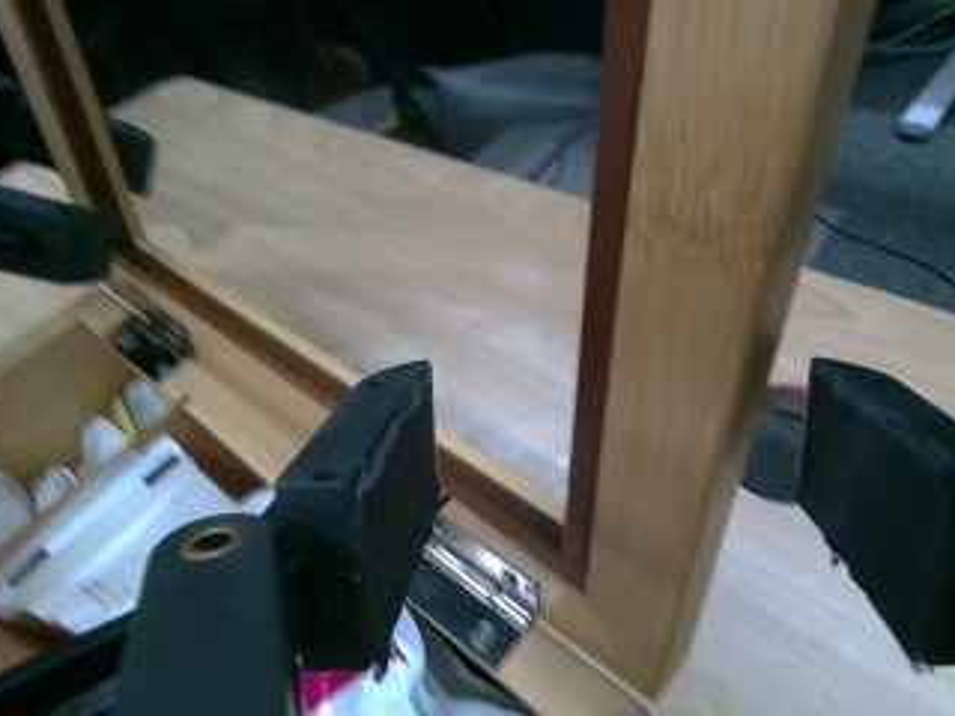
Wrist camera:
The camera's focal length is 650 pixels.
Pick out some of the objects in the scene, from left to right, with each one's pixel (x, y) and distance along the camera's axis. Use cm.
1. white plastic piece: [55, 481], 21.2 cm
2. white plastic piece: [102, 443], 21.4 cm
3. white plastic piece: [144, 401], 21.8 cm

